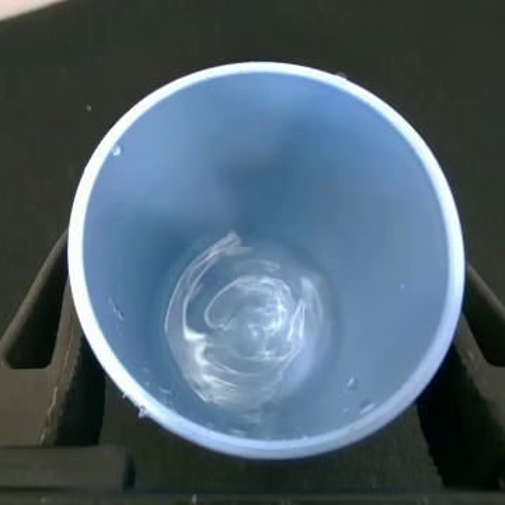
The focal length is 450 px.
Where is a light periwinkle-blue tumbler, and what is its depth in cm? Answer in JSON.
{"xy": [264, 183], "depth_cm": 11.4}
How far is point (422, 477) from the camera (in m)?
0.17
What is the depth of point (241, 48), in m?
0.24
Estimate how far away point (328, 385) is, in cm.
10.9
